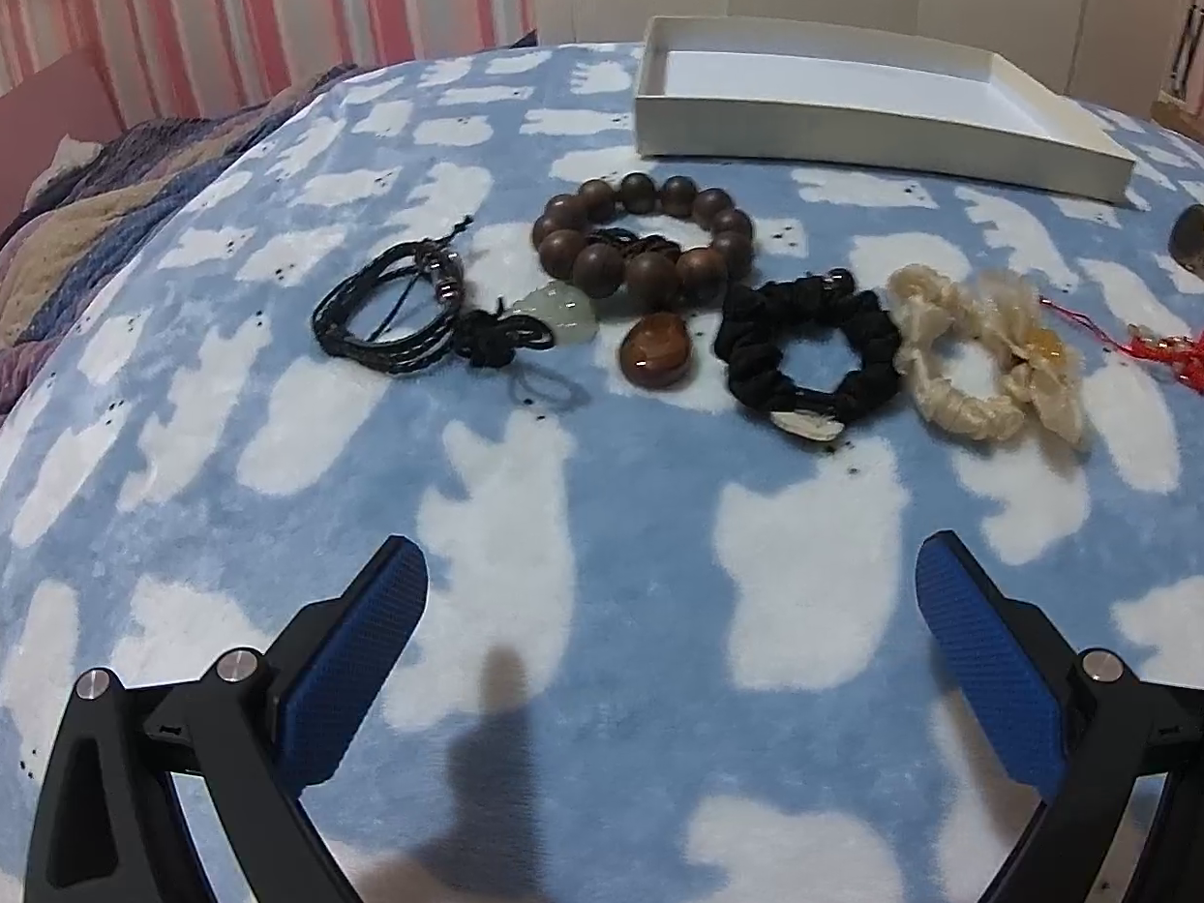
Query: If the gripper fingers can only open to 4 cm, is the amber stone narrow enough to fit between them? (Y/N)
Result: Y
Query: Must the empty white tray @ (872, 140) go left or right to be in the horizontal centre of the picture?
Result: left
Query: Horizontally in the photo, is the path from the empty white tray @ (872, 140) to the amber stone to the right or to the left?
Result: left
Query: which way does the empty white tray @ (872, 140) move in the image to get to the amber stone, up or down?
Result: down
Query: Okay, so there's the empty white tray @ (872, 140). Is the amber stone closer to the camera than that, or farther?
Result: closer
